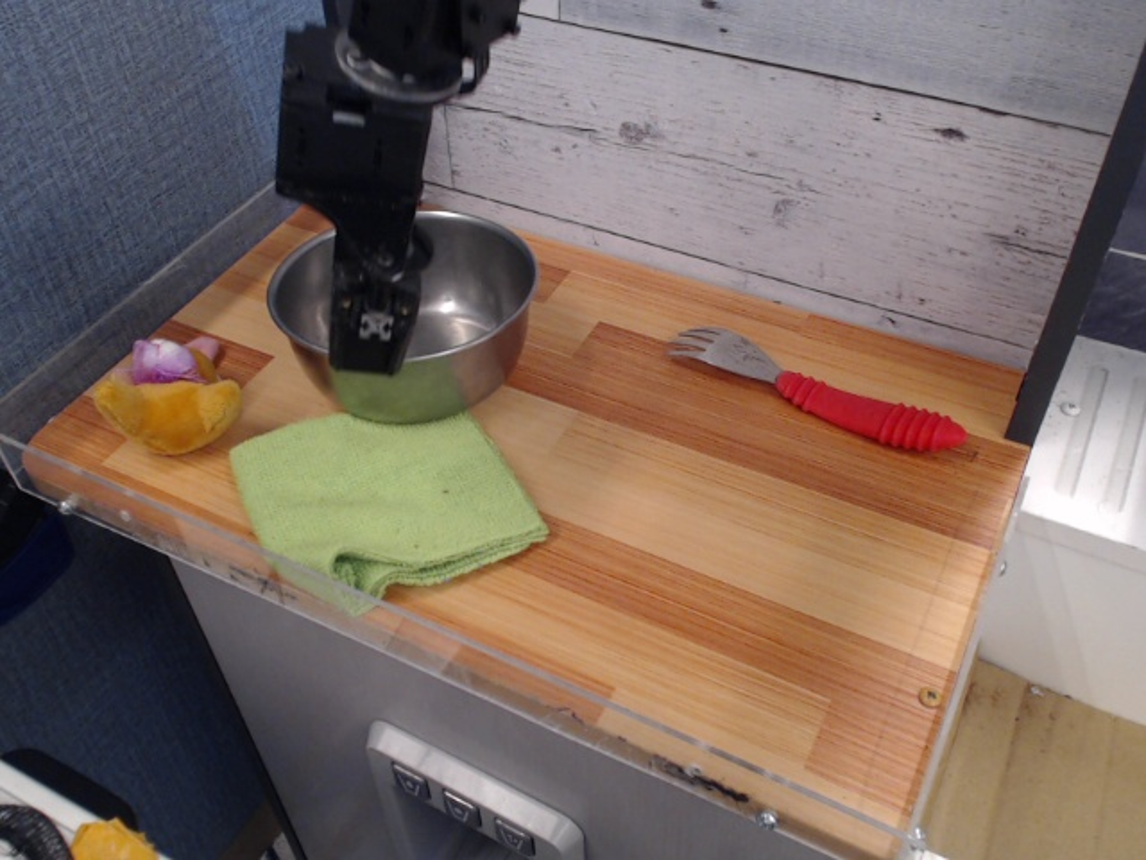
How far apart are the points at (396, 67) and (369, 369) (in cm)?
11.3
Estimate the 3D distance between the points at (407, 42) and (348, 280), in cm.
7.8
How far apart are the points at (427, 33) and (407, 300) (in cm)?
8.6
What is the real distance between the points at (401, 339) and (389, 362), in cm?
1.6
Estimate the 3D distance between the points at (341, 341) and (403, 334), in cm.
2.2
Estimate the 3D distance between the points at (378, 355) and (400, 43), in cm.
11.3
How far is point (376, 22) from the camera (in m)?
0.326
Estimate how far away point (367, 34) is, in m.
0.330
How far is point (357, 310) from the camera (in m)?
0.364
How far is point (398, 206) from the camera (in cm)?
36.5
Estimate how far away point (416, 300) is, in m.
0.364
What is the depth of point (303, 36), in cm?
33.9
